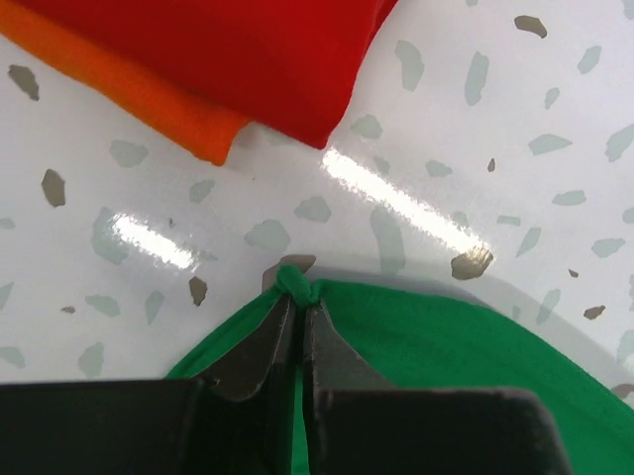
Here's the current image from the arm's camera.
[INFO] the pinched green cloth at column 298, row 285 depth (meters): 0.149
